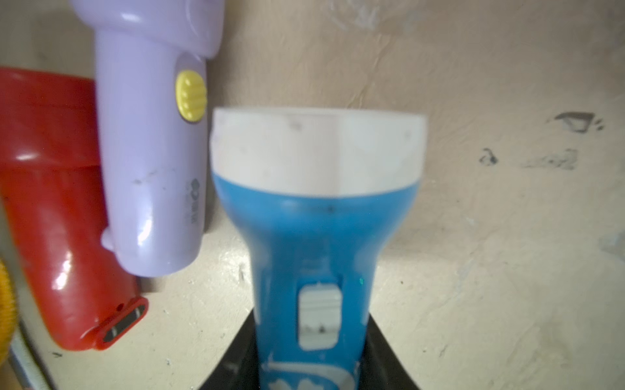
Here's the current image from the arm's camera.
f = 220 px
The camera sees the surface at (400, 318) at a depth of 0.129 metres.
The camera sees the surface at (77, 36) at a depth of 0.104 metres.
The camera depth at the surface at (398, 59) is 0.097 metres.
In this image, the depth of the surface at (281, 357) is roughly 0.062 metres.
The distance of the surface at (77, 36) from the surface at (561, 99) is about 0.224 metres.
From where the picture was taken, the surface at (561, 99) is about 0.097 metres away.
